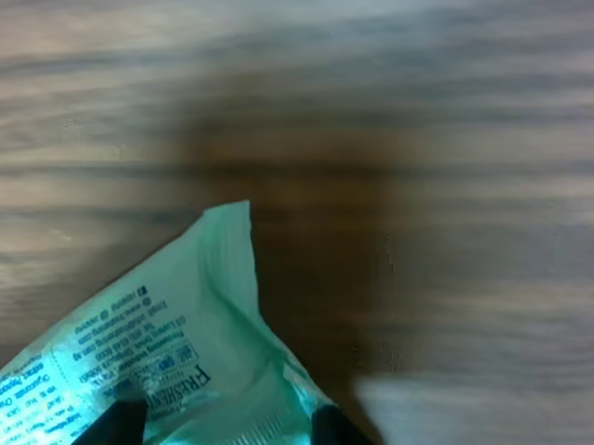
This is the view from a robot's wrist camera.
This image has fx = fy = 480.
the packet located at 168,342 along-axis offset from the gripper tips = 1.2 centimeters
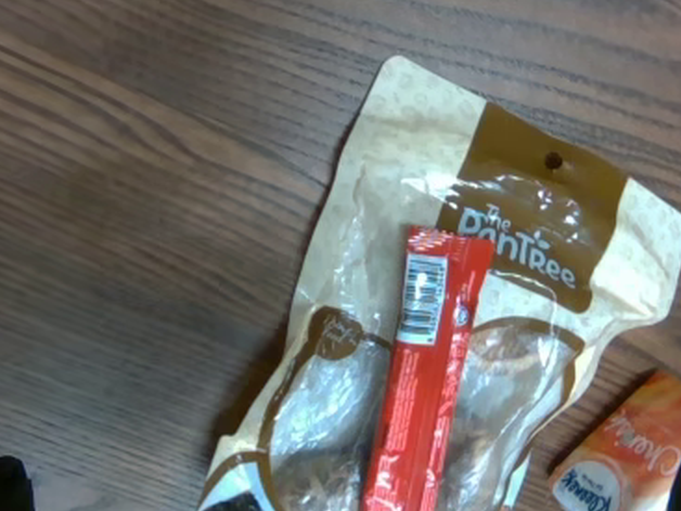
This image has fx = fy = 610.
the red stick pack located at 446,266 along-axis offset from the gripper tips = 13.0 centimeters
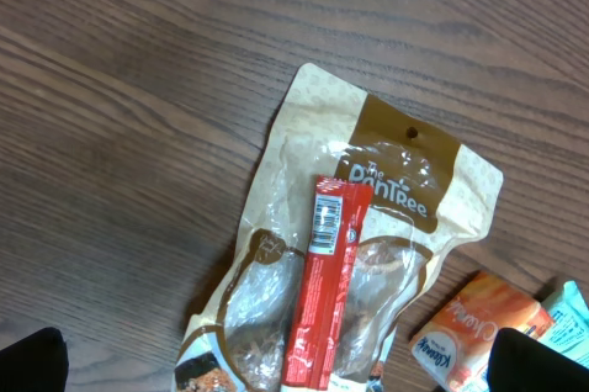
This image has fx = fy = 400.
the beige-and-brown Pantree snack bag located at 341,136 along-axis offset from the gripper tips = 15.5 centimeters
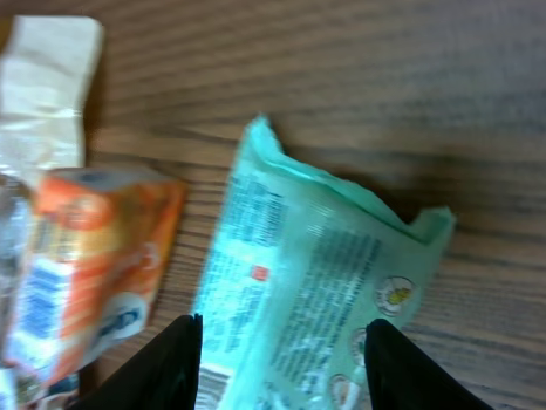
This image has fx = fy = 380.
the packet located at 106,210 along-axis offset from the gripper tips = 3.6 centimeters
